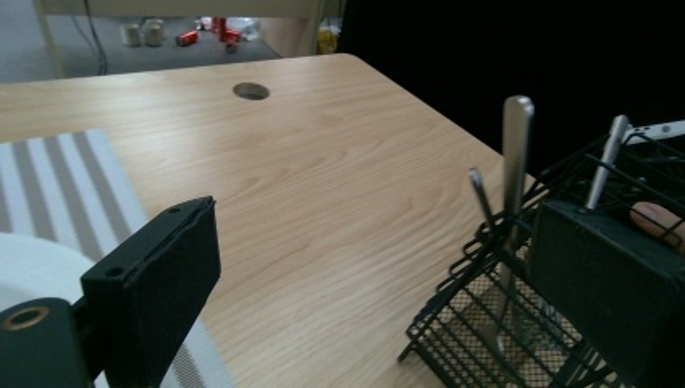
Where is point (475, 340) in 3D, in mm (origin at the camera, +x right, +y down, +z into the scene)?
(101, 110, 264)

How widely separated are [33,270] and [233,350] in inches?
4.97

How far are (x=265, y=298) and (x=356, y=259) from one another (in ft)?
0.277

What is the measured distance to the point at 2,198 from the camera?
274 millimetres

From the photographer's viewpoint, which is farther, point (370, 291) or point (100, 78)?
point (100, 78)

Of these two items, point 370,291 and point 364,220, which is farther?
point 364,220

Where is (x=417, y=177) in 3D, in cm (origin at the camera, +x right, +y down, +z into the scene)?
(8.8, -2.0, 41.3)

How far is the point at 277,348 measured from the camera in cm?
23.5

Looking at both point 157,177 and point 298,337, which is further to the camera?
point 157,177

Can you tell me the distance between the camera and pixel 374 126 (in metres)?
0.476

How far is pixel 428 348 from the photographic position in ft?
0.829

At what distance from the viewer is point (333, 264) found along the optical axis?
29.5cm

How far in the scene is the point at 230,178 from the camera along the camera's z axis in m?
0.344

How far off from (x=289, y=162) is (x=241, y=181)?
60 mm

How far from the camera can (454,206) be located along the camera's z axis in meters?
0.388

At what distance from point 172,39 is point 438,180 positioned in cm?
218.3

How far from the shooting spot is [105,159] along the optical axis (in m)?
0.327
